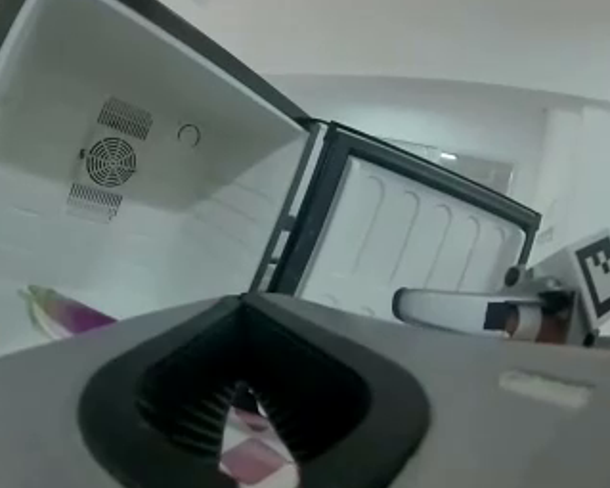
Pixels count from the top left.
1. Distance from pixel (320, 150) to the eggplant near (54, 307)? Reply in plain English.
The distance from the eggplant near (54, 307) to pixel (320, 150) is 46.9 centimeters.
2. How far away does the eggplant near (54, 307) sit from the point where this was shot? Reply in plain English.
From the lens, the eggplant near (54, 307) is about 34.3 centimeters away.
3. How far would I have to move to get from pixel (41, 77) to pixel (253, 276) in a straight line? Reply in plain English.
The distance of pixel (41, 77) from pixel (253, 276) is about 43.1 centimeters.
